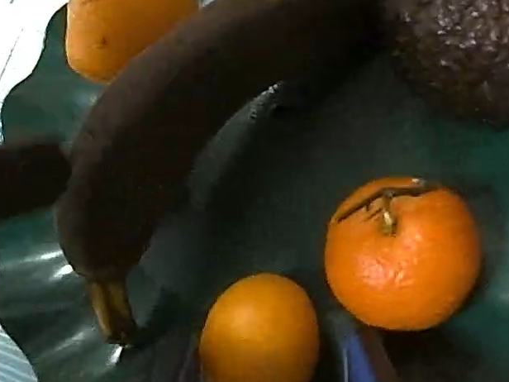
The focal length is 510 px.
Operator: Suppose the camera faces due south. Is the orange @ 401,241 on the east or west side of the avocado @ 483,10?
Robot: East.
Operator: Suppose a depth sensor's output is colored so far things are bright and near things are dark. Which of the avocado @ 483,10 or the yellow fruit @ 126,2 shows up darker?
Robot: The avocado.
Operator: Which side of the dark banana @ 295,25, right or left from the camera's view, is nearer to the orange @ 401,241 for a hand to reach in?
Robot: Right.
Operator: Reading this photo left to right like a line of text, which comes first, the dark banana @ 295,25 or the avocado @ 483,10?
Robot: The dark banana.
Operator: If you crop this photo from the top edge downward, is the orange @ 401,241 the last of the two to be cut away, compared with the yellow fruit @ 126,2?
Robot: Yes.
